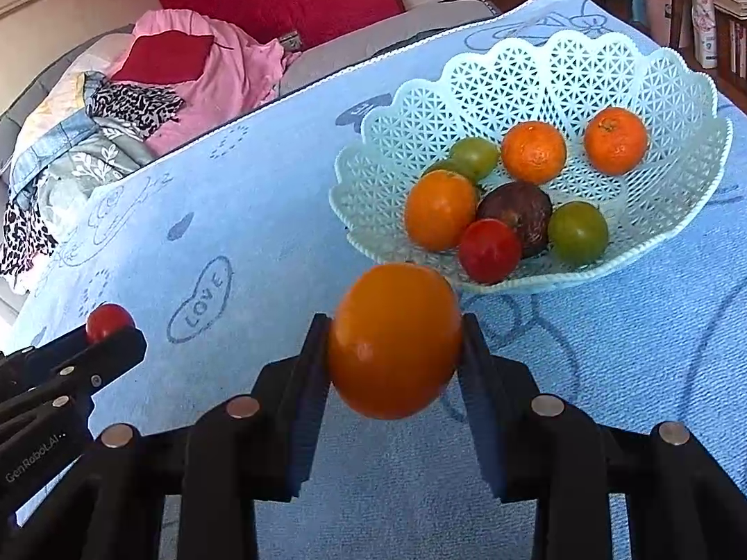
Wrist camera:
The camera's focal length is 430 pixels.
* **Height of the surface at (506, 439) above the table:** 9.3 cm
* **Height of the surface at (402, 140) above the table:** 2.7 cm
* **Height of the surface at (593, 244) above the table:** 2.1 cm
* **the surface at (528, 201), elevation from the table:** 2.7 cm
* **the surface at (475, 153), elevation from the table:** 1.7 cm
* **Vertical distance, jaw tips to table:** 6.8 cm
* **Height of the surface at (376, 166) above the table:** 3.2 cm
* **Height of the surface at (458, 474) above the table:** 0.0 cm
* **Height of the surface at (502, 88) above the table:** 1.9 cm
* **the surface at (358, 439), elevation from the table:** 0.0 cm
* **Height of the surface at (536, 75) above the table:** 2.2 cm
